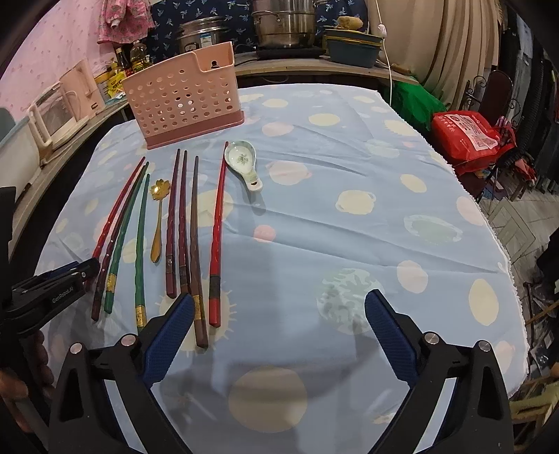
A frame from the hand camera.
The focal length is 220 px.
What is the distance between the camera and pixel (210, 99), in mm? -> 275 millimetres
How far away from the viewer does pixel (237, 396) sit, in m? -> 0.111 metres
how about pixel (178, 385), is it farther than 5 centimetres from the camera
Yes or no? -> Yes
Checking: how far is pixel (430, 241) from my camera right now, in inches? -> 6.6 inches
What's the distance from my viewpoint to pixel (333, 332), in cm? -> 13.4 centimetres
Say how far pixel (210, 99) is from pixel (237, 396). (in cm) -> 36.5 centimetres
